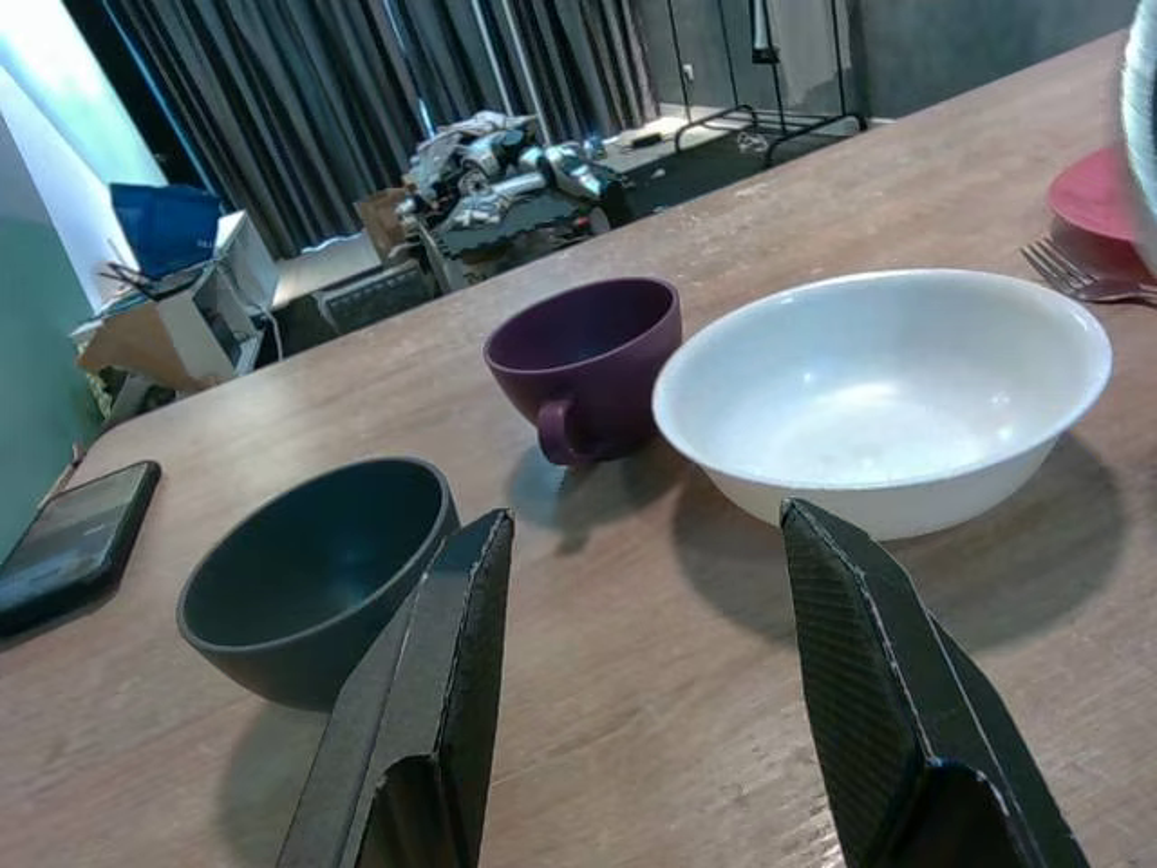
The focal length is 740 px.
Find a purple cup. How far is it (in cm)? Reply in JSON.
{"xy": [588, 367], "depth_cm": 31.1}
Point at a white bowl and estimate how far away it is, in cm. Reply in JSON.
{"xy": [888, 393], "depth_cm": 31.9}
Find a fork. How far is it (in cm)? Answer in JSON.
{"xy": [1085, 275], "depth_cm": 36.7}
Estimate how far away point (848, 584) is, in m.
0.08
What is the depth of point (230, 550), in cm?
27.7
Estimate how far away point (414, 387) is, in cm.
51.7
